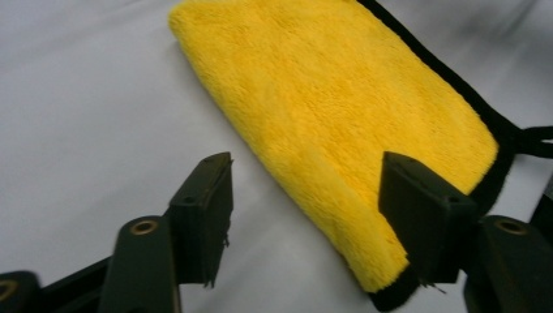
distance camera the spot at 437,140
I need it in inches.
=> 6.9 inches.
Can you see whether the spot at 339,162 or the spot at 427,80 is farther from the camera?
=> The spot at 427,80.
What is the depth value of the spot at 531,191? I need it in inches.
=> 7.1 inches.
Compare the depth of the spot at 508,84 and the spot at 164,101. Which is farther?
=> The spot at 508,84.
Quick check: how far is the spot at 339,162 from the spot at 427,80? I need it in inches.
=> 3.8 inches.
